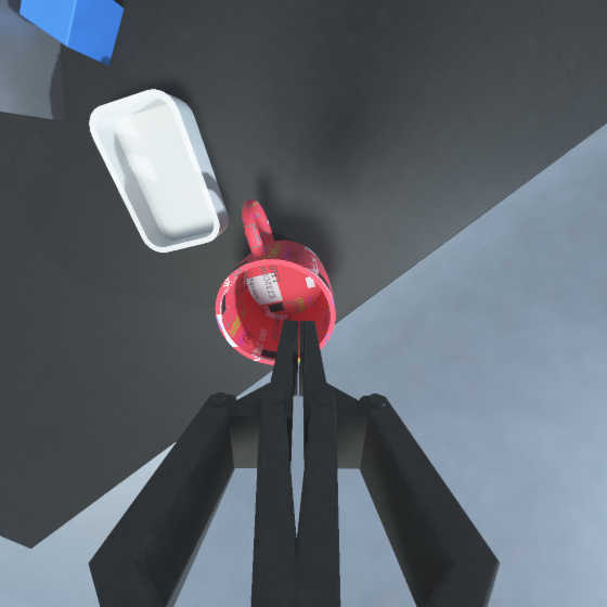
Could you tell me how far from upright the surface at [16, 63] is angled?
about 0 degrees
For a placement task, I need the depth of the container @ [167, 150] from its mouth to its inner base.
about 0.9 inches
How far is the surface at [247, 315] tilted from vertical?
about 5 degrees
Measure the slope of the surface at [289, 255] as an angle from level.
about 89 degrees
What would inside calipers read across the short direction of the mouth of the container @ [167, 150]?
about 2.4 inches
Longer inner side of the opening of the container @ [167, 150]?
about 4.0 inches
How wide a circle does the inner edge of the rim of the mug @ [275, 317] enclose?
about 3.4 inches
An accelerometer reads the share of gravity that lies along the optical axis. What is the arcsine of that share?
about 63 degrees
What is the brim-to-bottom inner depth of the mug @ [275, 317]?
about 2.8 inches
